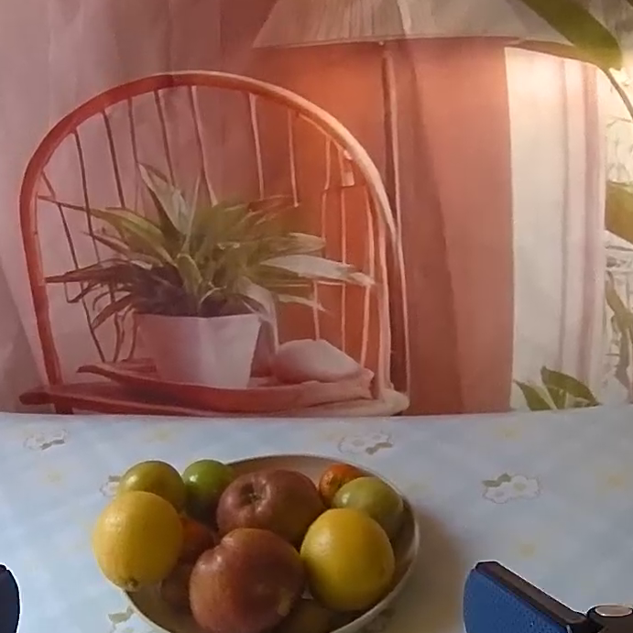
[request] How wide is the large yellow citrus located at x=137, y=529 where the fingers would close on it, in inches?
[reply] Best guess: 2.2 inches.
